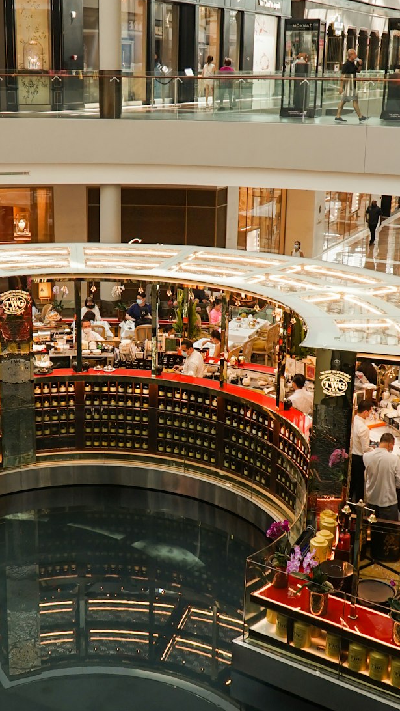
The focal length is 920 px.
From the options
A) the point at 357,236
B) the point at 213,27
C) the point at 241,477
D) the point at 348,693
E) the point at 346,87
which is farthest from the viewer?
the point at 357,236

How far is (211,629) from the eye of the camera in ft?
30.0

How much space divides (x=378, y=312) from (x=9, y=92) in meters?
9.70

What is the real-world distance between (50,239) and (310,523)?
14012 mm

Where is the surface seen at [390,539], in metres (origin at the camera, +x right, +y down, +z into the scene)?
(1.79, 1.73, 8.76)

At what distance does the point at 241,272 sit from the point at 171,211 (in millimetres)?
10796

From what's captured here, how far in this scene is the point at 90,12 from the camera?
2069cm

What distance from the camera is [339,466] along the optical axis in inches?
346

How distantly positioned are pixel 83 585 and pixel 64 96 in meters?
10.1

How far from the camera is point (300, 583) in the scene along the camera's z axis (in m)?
8.10

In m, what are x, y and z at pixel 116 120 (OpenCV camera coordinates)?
(-1.56, -4.35, 17.04)

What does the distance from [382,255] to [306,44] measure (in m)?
7.16

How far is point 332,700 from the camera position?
25.6 ft

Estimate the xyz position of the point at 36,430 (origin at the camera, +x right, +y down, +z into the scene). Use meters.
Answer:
(-2.15, 0.99, 12.07)

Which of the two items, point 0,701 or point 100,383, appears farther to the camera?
point 100,383

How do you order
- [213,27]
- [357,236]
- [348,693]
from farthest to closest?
[357,236]
[213,27]
[348,693]

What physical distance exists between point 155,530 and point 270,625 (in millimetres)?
3017

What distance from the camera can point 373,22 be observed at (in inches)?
1326

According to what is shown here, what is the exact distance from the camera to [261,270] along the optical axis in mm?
11731

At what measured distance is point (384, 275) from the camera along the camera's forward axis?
12094 millimetres

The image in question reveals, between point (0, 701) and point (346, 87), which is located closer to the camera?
point (0, 701)

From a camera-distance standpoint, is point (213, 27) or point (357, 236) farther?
point (357, 236)

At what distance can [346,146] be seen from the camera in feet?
53.6
